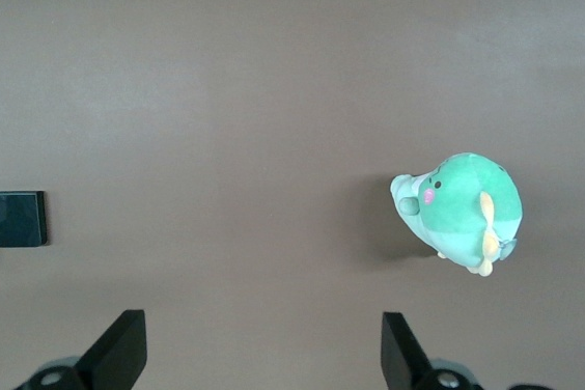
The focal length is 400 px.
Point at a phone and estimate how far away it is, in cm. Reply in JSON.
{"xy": [17, 217], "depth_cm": 59.1}
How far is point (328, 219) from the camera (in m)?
0.59
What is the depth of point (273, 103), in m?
0.58
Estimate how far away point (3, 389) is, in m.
0.64
